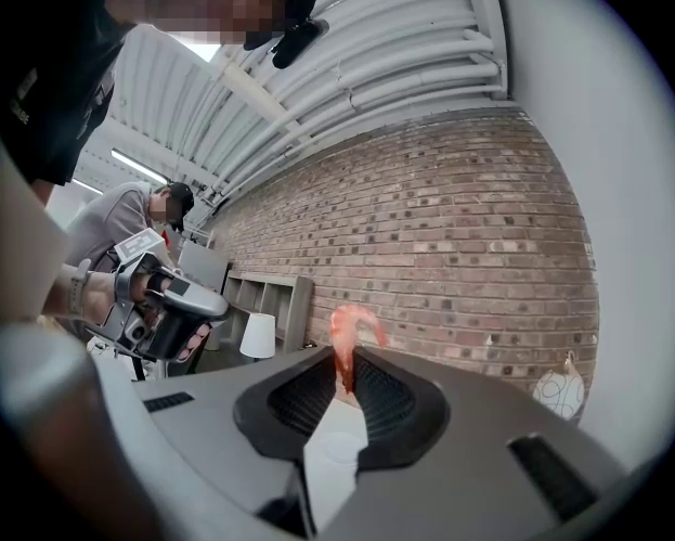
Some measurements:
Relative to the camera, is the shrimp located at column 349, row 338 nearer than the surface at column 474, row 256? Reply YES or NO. YES
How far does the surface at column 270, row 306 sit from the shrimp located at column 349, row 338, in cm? 94.9 centimetres
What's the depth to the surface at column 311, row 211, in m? 1.109 metres
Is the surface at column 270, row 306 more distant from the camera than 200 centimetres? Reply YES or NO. NO
